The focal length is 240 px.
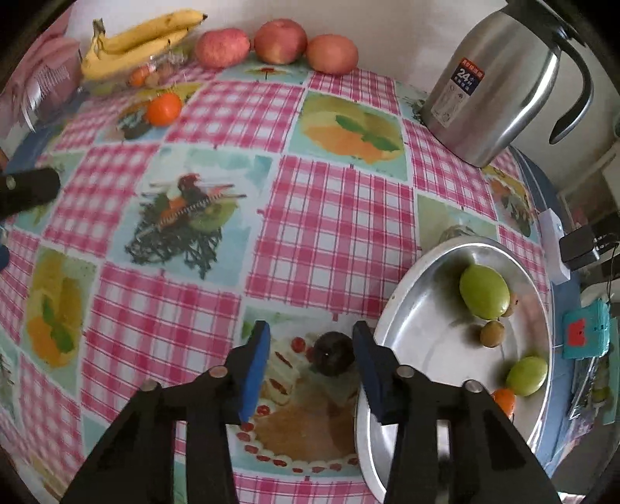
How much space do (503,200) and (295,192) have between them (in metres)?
0.269

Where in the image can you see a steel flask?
(500,78)

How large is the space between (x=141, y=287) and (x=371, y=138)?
237 millimetres

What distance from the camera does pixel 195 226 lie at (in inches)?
6.07

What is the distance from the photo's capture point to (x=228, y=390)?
0.233 ft

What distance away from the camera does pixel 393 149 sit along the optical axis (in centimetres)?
20.5

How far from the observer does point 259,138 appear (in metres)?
0.185

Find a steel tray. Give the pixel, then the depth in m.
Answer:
[426,310], 0.158 m

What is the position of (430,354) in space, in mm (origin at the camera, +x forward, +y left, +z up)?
(151, -90, -65)

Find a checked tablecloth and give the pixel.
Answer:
(329, 217)

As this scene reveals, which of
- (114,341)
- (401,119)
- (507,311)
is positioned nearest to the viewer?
(114,341)

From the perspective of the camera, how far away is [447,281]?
16.4 centimetres

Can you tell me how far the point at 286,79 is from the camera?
225 mm

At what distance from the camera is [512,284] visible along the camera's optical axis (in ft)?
0.533

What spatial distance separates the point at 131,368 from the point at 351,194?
20.9 cm

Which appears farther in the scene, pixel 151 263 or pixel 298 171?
pixel 298 171

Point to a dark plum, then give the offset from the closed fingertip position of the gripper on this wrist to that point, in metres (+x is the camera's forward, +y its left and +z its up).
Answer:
(333, 353), offset (-0.004, -0.013, -0.011)

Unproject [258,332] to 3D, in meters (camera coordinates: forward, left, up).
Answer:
(0.103, 0.023, -0.030)

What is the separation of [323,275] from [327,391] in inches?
2.98

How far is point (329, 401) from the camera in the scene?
5.21 inches
